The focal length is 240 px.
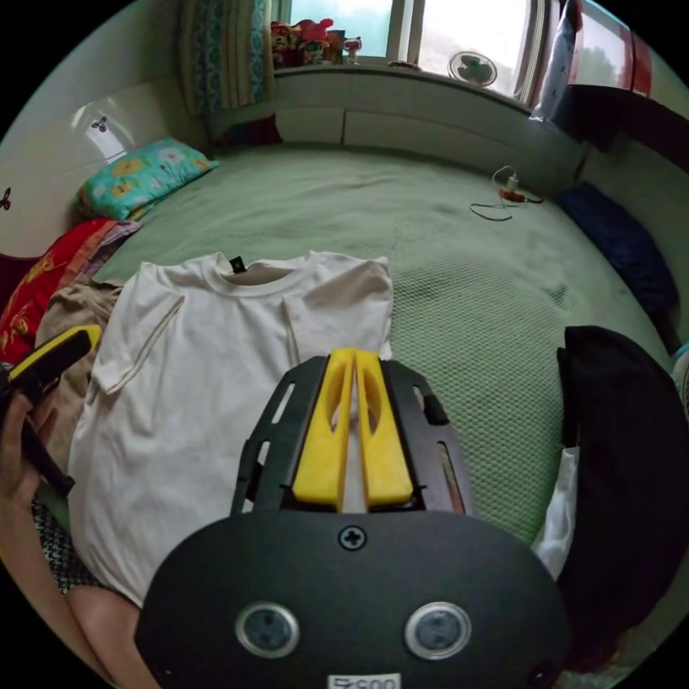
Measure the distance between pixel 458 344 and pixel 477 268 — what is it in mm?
202

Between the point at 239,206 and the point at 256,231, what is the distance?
0.189m

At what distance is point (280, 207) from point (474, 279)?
1.572ft

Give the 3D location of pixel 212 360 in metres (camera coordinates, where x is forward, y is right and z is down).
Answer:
(0.283, -0.174, 0.019)

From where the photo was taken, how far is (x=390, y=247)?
1.391 ft

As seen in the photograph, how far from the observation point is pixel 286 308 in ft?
1.050

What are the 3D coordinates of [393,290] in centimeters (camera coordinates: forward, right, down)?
(35.6, 7.5, -8.5)

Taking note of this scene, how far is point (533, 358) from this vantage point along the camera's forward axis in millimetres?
278

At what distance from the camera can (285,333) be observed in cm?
31.0

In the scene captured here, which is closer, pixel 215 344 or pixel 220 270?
pixel 215 344

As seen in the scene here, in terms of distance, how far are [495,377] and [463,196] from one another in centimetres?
71.9

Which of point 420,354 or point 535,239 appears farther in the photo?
point 535,239

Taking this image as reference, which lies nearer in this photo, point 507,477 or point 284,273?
point 507,477

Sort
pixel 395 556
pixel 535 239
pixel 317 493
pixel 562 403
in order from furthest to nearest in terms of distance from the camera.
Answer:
pixel 535 239, pixel 562 403, pixel 317 493, pixel 395 556

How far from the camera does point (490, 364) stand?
277mm

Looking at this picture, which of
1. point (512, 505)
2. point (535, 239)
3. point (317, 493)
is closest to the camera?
point (317, 493)

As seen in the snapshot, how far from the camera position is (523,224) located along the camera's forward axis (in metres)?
0.581

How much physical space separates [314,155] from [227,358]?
3.487ft

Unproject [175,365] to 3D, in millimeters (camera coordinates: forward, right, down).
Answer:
(277, -233, 25)

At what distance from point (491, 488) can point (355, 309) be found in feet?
0.921

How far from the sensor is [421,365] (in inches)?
11.06

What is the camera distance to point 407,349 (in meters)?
0.296

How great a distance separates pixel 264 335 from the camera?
0.305 meters
